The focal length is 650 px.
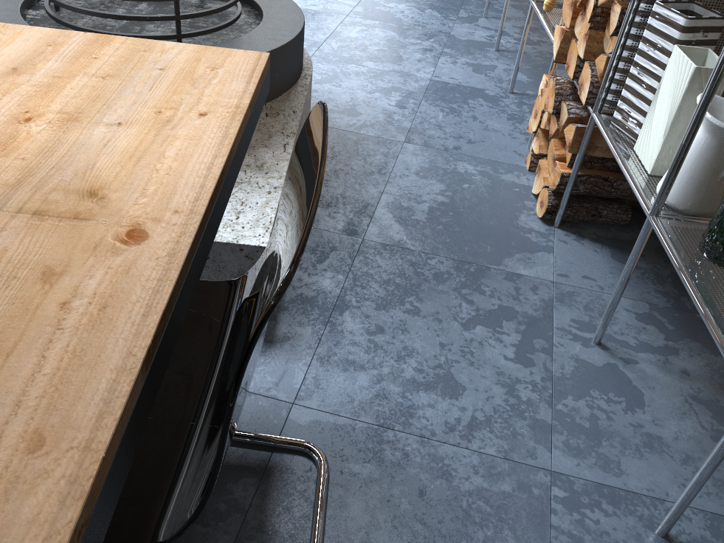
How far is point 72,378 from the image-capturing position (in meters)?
0.61

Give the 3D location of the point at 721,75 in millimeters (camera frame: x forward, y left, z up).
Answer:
(1320, -722, 394)

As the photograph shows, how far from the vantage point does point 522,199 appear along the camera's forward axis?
2.36m

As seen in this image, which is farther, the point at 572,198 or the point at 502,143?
the point at 502,143

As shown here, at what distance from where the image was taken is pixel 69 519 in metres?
0.50

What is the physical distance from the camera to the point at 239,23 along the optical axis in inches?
92.7

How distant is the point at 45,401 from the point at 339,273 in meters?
1.36

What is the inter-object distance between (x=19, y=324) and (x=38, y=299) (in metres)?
0.04

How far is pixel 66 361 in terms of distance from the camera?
0.62 metres

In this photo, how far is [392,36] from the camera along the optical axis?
3573mm

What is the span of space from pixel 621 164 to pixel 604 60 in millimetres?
383

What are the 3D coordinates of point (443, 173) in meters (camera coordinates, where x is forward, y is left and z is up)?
(2.45, -0.30, 0.37)

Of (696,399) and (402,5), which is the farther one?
(402,5)

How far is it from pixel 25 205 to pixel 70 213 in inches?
2.3

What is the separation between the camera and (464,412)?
1.56 meters

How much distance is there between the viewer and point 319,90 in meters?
2.92

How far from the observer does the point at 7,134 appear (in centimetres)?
94

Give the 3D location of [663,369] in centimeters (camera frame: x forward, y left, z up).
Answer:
(174, -80, -26)

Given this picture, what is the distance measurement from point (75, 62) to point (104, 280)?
0.62 metres

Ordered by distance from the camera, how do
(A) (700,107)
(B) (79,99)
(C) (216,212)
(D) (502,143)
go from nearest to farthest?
(C) (216,212), (B) (79,99), (A) (700,107), (D) (502,143)

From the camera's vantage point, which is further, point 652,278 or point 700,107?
point 652,278

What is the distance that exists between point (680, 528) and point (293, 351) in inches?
37.3

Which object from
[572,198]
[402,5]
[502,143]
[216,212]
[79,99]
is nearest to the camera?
[216,212]
